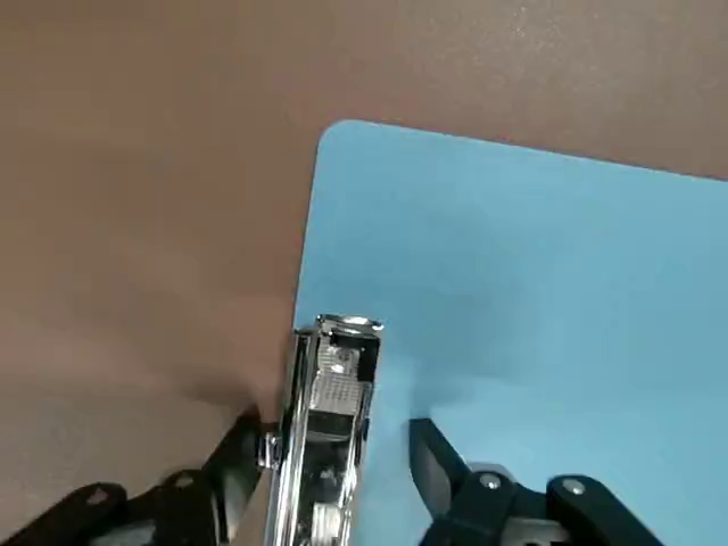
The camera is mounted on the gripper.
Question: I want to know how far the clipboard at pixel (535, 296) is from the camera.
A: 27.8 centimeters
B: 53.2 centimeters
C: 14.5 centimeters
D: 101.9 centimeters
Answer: C: 14.5 centimeters

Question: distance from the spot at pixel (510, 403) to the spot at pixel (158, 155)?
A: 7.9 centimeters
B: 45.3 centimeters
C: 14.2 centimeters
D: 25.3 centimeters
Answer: C: 14.2 centimeters

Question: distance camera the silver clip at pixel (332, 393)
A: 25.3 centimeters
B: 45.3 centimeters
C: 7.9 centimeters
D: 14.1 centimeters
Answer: D: 14.1 centimeters

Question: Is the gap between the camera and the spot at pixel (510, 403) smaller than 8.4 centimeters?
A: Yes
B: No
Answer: B: No

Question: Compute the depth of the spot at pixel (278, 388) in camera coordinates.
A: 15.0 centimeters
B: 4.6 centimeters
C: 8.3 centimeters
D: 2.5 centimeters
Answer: A: 15.0 centimeters

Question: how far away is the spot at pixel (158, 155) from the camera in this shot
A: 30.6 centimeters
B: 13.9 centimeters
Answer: B: 13.9 centimeters

